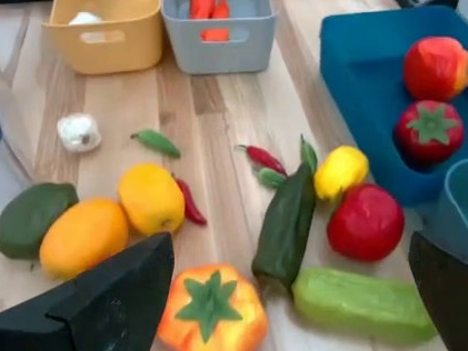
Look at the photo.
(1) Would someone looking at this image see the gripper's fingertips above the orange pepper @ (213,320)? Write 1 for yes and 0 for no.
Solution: 1.
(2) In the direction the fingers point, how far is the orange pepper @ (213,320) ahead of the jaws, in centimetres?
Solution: 10.1 cm in the pointing direction.
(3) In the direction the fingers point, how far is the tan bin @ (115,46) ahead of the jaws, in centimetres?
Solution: 37.5 cm in the pointing direction.
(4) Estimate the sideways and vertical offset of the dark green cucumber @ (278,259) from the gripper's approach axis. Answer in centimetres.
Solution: Shift 0.4 cm right and 10.7 cm down.
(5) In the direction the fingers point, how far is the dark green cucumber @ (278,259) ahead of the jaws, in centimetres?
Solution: 16.8 cm in the pointing direction.
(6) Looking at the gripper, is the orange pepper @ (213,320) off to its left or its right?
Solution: Left for the orange pepper @ (213,320).
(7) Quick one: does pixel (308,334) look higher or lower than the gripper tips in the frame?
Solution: In the frame, pixel (308,334) appears lower than the gripper tips.
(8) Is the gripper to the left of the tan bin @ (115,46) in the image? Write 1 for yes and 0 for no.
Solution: 0
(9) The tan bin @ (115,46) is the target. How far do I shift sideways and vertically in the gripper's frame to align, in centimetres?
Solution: It's 18.8 cm left and 6.3 cm up.
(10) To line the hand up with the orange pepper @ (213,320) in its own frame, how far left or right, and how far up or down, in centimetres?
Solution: It's 4.2 cm left and 11.3 cm down.
